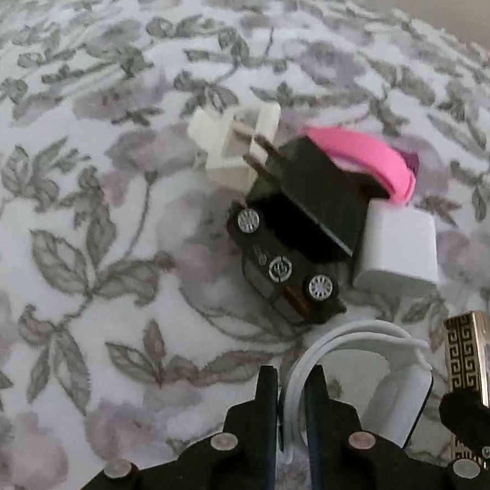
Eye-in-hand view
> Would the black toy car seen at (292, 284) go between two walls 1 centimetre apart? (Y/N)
N
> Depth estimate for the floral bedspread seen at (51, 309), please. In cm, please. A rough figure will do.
approximately 15 centimetres
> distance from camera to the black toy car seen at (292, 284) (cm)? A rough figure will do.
approximately 15 centimetres
